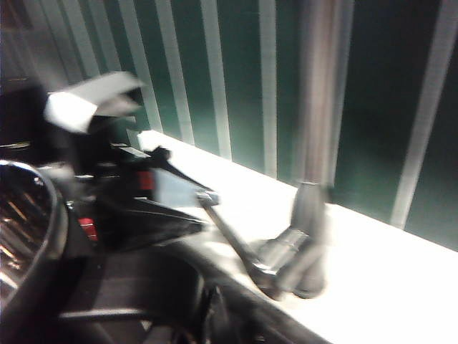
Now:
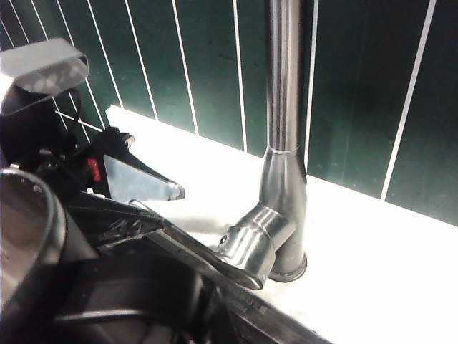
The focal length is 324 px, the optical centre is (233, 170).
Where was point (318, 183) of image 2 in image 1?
[341, 212]
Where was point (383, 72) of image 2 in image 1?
[402, 118]
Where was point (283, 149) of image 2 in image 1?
[314, 181]
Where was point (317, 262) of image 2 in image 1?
[335, 285]
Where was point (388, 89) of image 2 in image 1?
[406, 133]
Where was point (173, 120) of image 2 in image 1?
[208, 147]
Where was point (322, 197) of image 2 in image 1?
[344, 223]
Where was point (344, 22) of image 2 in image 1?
[368, 76]
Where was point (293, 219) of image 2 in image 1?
[319, 242]
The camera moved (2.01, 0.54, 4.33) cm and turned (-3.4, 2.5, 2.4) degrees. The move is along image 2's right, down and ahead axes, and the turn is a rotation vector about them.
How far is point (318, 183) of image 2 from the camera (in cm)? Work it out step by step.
Same point in image 1: (341, 212)
Lens distortion: small
With the camera's turn undone = (341, 212) rotated by (3.4, -2.5, -2.4) degrees = (326, 188)
Parallax in x = 326 − 318 = 8 px, too small to triangulate
Depth ≈ 33.5 cm
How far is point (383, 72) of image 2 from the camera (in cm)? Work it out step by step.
Same point in image 1: (402, 118)
Lens distortion: small
With the camera's turn undone = (402, 118) rotated by (3.4, -2.5, -2.4) degrees = (384, 93)
Parallax in y = 93 − 72 = 21 px
Pixels from centre = 93 − 170 = -77 px
Depth = (focal length × move down − pixels from centre × move ahead) / parallax = (324 × 0.54 − (-77) × 4.33) / 21 = (174.96 − (-333.41)) / 21 = 508.37 / 21 = 24.2 cm
